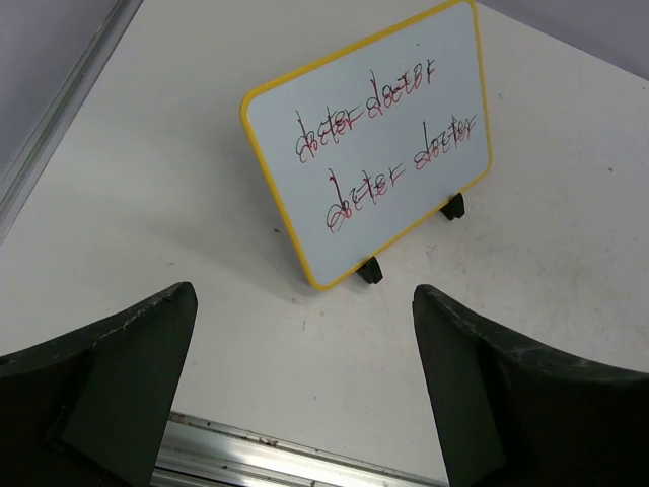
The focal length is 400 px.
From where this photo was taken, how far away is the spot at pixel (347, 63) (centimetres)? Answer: about 35.9 cm
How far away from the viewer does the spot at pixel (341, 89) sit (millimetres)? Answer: about 364 mm
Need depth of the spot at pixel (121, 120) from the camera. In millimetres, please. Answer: about 448 mm
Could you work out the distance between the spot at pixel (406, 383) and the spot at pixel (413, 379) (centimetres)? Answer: about 0.9 cm
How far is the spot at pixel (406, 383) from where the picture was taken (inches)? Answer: about 17.3 in
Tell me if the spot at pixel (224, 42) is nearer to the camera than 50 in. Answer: yep
